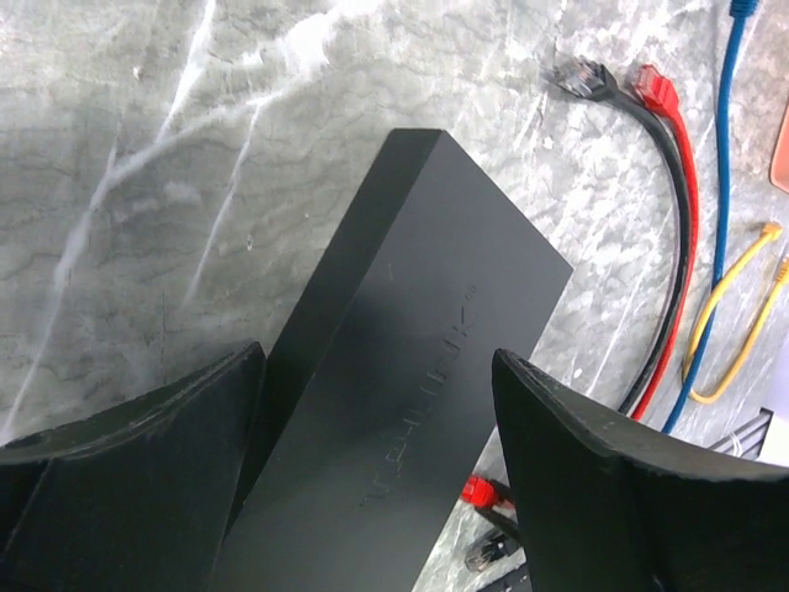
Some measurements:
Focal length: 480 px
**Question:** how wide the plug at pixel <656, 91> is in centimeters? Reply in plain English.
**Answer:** It measures about 1.7 cm.

